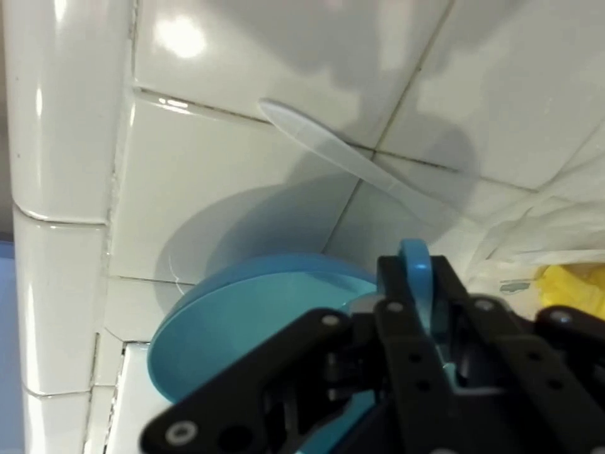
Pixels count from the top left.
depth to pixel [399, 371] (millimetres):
92
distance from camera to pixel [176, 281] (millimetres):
266
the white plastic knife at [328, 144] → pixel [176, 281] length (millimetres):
119
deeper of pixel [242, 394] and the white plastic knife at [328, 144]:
white plastic knife at [328, 144]
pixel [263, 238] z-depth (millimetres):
253
